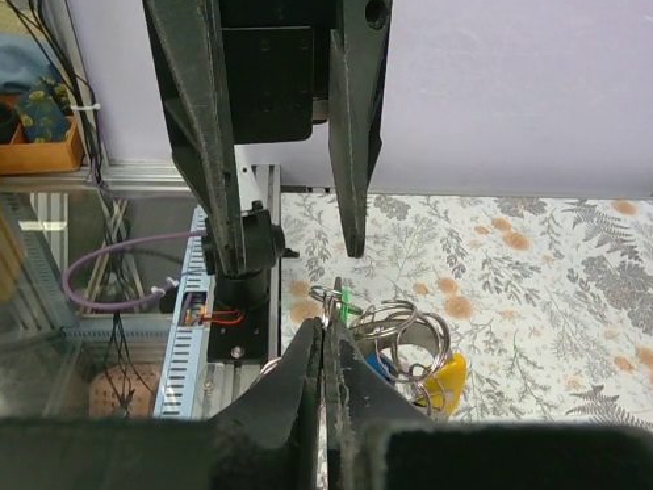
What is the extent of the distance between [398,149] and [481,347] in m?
0.383

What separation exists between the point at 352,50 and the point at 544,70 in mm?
734

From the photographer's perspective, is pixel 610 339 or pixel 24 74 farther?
pixel 24 74

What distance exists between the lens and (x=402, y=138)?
858 mm

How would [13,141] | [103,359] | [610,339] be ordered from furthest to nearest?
[13,141], [610,339], [103,359]

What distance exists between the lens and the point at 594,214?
2.765 feet

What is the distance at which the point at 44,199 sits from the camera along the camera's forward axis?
2.587 ft

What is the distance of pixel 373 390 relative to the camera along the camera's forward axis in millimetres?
90

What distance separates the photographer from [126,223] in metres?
0.770

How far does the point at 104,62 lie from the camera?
746mm

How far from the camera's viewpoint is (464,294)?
0.690 m

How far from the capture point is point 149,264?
0.705m

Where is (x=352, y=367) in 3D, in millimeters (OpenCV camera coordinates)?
(5, 25, 103)

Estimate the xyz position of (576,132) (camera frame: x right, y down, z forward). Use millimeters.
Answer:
(420, -190, 867)

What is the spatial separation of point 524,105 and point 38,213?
0.769m

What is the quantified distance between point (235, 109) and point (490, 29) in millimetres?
660

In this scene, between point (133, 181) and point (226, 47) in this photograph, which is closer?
point (226, 47)

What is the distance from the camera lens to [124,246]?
72.0cm

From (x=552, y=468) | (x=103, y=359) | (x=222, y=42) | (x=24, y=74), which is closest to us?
(x=552, y=468)

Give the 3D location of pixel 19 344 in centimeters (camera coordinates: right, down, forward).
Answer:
(-35.7, 11.6, 58.8)

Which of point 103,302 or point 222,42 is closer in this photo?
point 222,42

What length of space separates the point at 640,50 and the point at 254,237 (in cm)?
66.1

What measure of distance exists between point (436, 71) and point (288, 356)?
0.752m
